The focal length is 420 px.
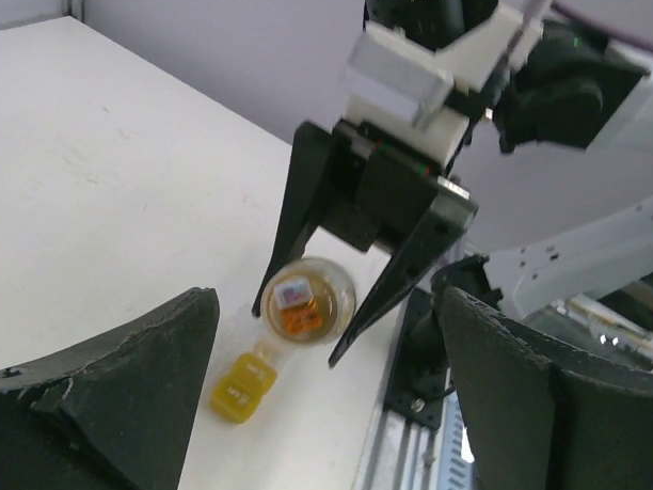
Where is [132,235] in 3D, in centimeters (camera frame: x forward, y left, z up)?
(47.0, 21.9, 1.1)

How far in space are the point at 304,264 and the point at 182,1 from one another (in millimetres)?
639

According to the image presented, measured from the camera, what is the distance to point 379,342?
51.7 cm

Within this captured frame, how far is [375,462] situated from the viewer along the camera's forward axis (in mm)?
418

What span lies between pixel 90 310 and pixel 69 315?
0.017 meters

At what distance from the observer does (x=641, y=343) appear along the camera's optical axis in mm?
768

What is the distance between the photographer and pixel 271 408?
40.8cm

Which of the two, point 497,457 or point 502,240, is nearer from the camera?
point 497,457

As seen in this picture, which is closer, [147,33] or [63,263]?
[63,263]

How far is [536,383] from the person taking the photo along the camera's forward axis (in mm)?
77

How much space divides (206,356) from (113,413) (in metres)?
0.058

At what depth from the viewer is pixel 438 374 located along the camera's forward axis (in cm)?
51.0

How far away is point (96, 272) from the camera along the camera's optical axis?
42.3cm

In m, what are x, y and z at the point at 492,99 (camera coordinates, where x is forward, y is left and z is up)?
(0.164, -0.065, 0.057)

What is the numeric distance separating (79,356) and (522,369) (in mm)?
89

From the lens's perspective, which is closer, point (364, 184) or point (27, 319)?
point (364, 184)

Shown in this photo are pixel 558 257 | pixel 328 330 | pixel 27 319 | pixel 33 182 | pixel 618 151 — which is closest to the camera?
pixel 328 330

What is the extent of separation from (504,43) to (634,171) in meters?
0.609

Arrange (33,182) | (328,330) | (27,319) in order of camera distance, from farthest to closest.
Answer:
1. (33,182)
2. (27,319)
3. (328,330)

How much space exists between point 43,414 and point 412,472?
441 millimetres

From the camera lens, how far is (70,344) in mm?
371

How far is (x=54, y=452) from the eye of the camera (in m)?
0.064

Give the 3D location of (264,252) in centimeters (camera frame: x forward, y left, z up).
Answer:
(53.5, 8.0, -1.0)
